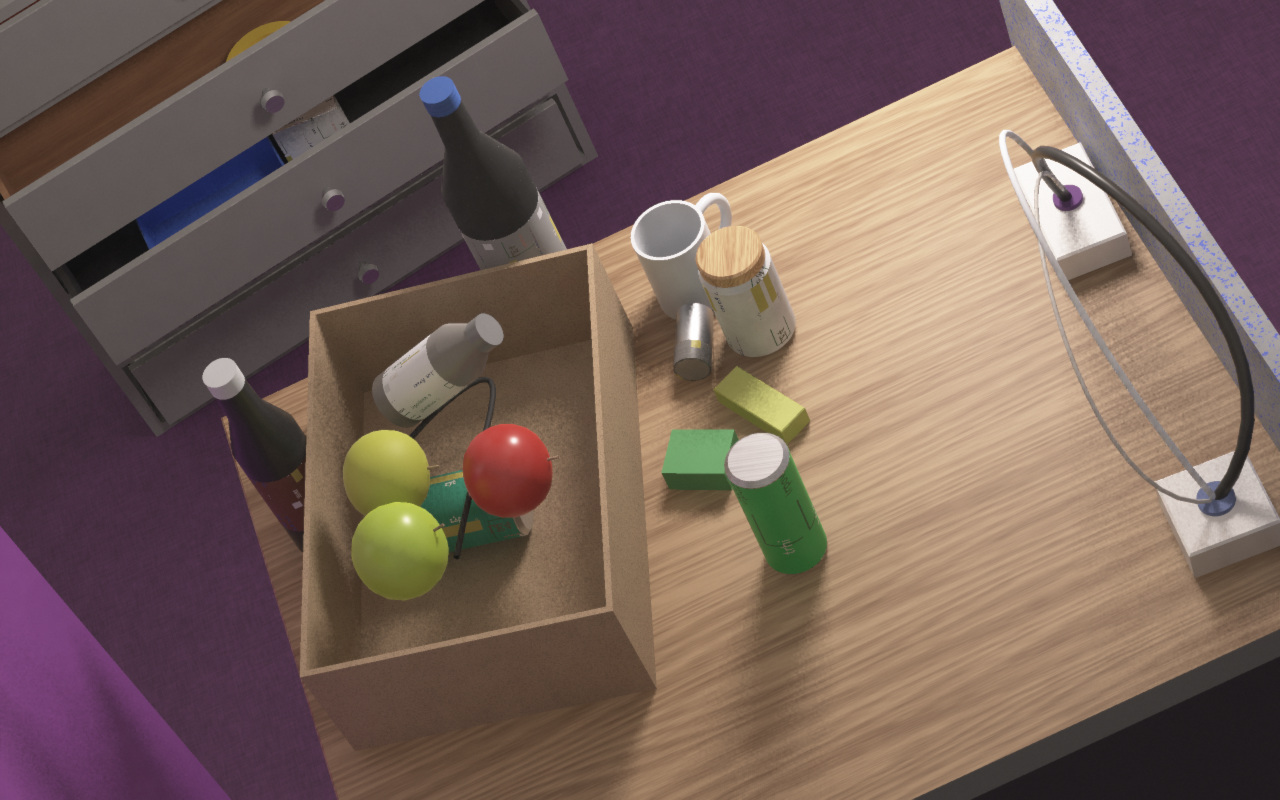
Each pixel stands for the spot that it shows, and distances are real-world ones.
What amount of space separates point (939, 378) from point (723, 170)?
4.457 feet

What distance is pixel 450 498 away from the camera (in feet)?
7.654

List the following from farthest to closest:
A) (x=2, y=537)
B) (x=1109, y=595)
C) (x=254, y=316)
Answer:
(x=254, y=316) → (x=2, y=537) → (x=1109, y=595)

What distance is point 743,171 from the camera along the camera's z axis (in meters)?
3.652

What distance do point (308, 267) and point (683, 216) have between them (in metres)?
1.252

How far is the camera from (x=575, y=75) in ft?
12.639

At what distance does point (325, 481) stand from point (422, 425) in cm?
9.7

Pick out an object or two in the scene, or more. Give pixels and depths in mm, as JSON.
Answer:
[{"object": "bottle", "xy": [435, 370], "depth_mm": 2329}, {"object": "mug", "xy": [675, 249], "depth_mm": 2478}]

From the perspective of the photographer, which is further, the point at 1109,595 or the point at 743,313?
the point at 743,313

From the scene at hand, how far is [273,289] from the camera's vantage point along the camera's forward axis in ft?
11.808

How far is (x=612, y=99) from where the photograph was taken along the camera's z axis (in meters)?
3.803

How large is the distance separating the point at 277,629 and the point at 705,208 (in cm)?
119.9

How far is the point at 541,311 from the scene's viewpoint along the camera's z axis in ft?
8.021

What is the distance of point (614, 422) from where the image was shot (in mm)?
2310

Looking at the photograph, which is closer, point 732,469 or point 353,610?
point 732,469

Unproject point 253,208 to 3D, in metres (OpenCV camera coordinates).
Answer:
(-0.460, -0.228, 3.305)

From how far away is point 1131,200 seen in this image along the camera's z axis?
2.146 m

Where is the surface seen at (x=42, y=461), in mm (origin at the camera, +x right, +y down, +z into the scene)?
(-799, 82, 3713)
